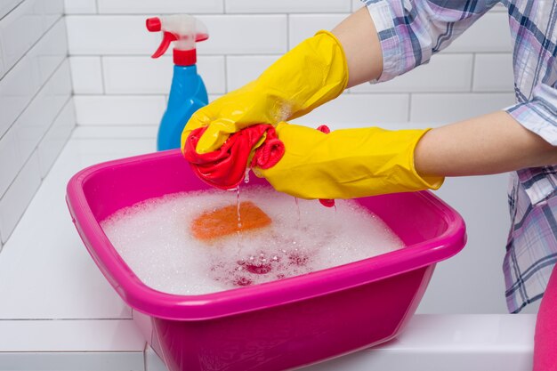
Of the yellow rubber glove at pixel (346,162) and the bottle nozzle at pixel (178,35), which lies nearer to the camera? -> It's the yellow rubber glove.
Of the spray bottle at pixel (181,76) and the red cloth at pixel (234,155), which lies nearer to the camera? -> It's the red cloth.
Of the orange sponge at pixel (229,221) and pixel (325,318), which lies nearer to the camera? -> It's pixel (325,318).
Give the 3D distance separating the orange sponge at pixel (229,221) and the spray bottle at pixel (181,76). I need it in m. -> It's about 0.352 metres.
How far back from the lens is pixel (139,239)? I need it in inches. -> Close to 63.8 inches.
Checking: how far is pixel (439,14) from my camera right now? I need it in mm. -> I'd say 1631 millimetres.
